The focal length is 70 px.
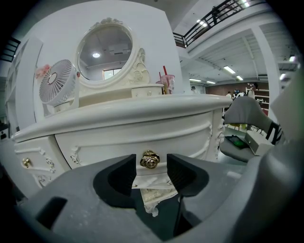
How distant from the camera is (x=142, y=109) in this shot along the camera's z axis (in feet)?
0.292

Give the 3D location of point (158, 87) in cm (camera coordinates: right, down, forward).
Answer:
(3.4, -18.4, 38.5)

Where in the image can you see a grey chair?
[242,111]

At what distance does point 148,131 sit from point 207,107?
4.64 inches

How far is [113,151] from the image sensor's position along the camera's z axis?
0.113 meters

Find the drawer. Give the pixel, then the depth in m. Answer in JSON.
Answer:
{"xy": [132, 137], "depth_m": 0.102}

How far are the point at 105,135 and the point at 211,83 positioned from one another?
6925 mm

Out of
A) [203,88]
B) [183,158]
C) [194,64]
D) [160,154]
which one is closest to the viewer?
[183,158]

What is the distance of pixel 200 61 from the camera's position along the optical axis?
234.5 centimetres

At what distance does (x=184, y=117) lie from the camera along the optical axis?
0.357 feet

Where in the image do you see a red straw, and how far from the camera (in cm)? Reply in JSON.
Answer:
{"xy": [164, 70], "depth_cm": 39.2}

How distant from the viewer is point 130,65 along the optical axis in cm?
40.7

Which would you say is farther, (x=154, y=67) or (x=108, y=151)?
(x=154, y=67)

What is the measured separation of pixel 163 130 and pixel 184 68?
15.421 ft

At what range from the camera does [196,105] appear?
10.3 cm

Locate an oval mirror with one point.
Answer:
(105, 52)

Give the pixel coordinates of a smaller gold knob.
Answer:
[26,163]

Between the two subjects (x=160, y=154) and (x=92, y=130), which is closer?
(x=92, y=130)

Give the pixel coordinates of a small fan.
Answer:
(56, 88)

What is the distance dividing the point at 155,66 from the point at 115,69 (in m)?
4.199

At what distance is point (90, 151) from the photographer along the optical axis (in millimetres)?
98

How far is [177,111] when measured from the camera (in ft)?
0.325

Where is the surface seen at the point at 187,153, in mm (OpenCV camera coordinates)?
(62, 58, 111)
